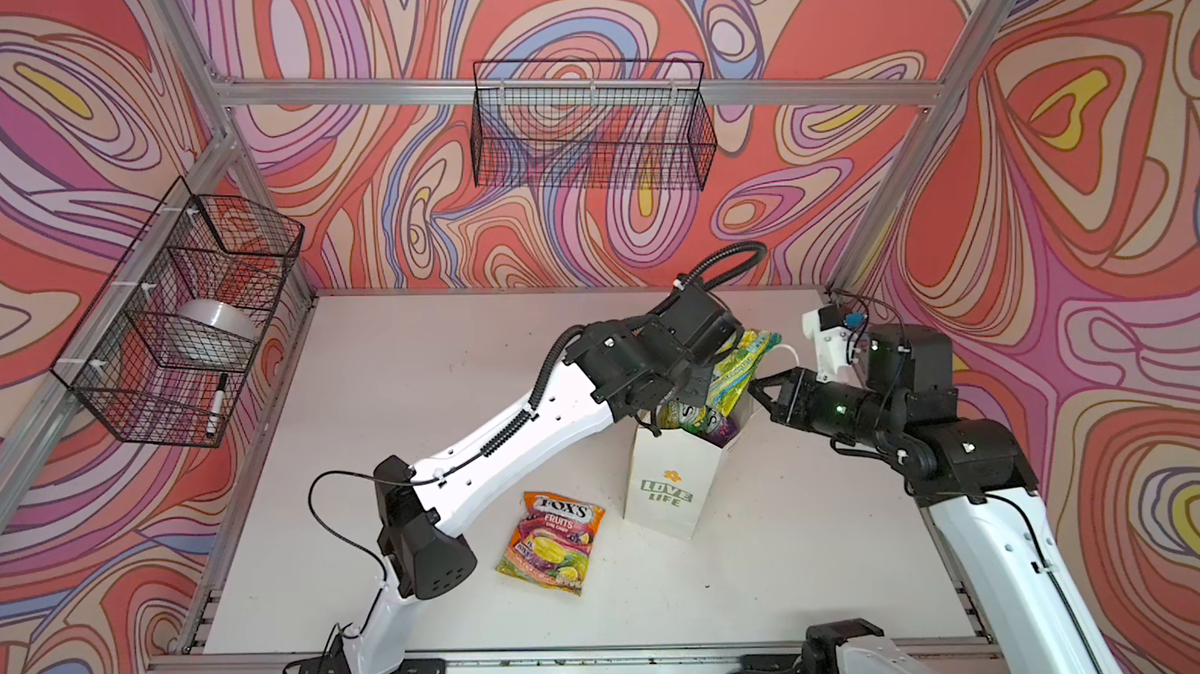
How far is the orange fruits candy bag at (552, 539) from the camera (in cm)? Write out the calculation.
Edges: (513, 528), (591, 550)
Actual span ≈ 12.5 cm
Span in pixels = √((591 - 513)² + (550 - 528)²) = 81 px
Focal length ≈ 560 px
Depth = focal length · actual span / span in pixels = 560 · 12.5 / 81 = 86.4 cm
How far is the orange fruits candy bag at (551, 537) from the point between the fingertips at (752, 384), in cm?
37.9
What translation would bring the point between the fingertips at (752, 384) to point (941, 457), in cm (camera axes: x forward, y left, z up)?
-25.4, -6.2, -4.1
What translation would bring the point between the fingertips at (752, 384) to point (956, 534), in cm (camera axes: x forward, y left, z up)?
-25.5, -7.3, -10.4
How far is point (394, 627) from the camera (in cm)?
56.2
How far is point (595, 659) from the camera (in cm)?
78.3
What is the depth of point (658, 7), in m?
0.863
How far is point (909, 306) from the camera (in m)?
1.038
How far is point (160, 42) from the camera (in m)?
0.813
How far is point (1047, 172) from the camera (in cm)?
75.1
